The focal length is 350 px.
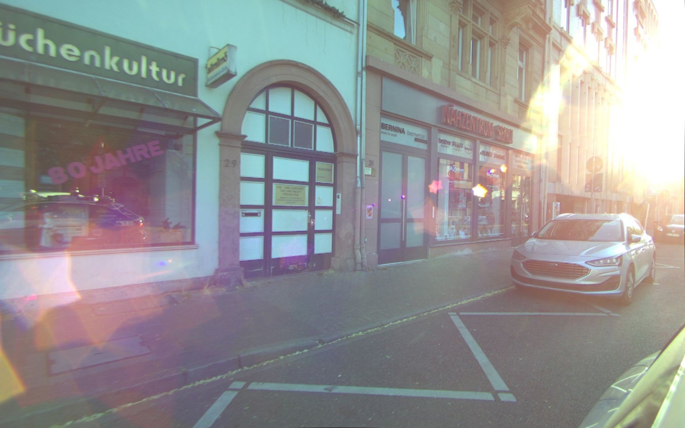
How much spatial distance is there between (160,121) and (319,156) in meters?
3.14

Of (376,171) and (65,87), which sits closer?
(65,87)

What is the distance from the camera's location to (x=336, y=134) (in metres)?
7.68

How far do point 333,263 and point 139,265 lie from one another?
381cm

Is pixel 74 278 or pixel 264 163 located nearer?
pixel 74 278

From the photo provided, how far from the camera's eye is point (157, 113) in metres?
5.71

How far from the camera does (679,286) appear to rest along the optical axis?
6910 millimetres

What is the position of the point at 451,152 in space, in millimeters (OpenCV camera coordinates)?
(3351, -1614, 10432)

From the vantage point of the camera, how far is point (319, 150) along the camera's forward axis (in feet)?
24.3

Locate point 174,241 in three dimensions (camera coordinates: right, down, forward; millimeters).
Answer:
(-2496, 470, 5412)

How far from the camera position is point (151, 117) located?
5.68 m

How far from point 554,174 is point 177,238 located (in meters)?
15.9

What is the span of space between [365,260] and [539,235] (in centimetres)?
361

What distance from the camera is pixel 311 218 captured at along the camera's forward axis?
7.34m

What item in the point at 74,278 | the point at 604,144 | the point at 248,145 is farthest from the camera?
the point at 604,144

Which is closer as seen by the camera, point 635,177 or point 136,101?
point 136,101

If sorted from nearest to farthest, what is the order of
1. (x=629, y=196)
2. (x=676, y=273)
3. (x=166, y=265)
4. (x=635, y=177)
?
(x=166, y=265) < (x=676, y=273) < (x=629, y=196) < (x=635, y=177)

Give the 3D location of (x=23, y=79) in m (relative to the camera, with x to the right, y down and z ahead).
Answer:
(-3.13, -1.25, 3.52)

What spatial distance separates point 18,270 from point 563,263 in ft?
25.9

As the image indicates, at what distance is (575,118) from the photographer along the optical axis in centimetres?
1782

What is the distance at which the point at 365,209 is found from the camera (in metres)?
7.97

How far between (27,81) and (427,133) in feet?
27.4

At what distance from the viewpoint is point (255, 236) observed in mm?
6576
